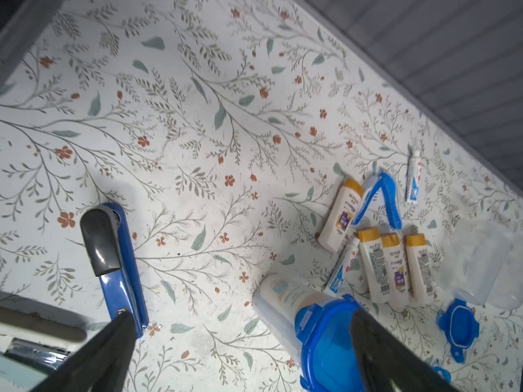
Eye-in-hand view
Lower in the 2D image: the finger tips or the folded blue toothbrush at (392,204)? the finger tips
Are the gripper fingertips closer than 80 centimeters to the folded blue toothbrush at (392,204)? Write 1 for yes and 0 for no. 1
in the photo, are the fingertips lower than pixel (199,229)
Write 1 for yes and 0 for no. 1
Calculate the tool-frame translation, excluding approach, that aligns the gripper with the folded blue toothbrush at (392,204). right 28.7 centimeters, down 11.1 centimeters
